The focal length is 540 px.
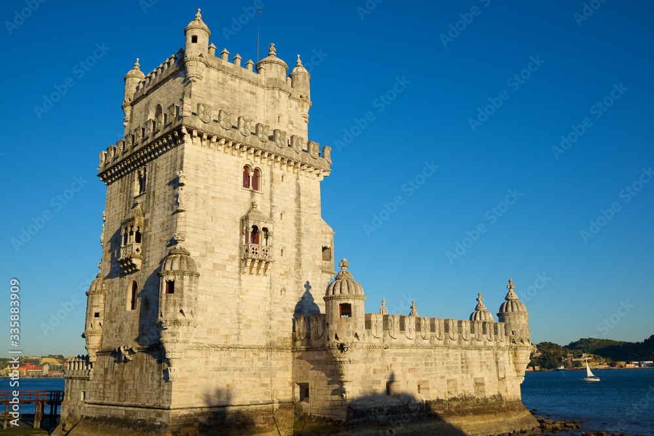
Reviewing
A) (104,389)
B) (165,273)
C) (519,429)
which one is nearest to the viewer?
(165,273)

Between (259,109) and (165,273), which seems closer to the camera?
(165,273)

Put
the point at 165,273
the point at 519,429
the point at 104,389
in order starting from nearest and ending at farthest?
the point at 165,273
the point at 104,389
the point at 519,429

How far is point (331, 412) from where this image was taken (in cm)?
2894

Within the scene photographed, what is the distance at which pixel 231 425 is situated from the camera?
92.6ft

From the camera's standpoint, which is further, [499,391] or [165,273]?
[499,391]

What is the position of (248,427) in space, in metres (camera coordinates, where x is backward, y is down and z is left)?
(-28.83, 11.14, 4.18)

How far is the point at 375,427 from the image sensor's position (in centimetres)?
2939

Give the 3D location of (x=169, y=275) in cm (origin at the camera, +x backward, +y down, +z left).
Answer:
(-2728, 289, 793)

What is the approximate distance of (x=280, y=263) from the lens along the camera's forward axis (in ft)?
108

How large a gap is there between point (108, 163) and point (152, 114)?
186 inches

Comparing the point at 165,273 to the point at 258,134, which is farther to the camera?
the point at 258,134

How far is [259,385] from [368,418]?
621cm

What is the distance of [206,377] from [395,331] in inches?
439

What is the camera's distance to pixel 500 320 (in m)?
42.0

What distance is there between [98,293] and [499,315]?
2903 centimetres

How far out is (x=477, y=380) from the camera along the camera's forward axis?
37.3 m

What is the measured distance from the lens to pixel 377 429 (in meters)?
29.4

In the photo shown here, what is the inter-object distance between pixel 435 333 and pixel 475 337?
461 cm

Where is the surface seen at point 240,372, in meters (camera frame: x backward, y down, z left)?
(-29.44, 8.37, 4.66)

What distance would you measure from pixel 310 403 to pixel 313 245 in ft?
31.9

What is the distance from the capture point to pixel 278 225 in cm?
3334

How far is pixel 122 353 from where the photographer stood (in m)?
30.6
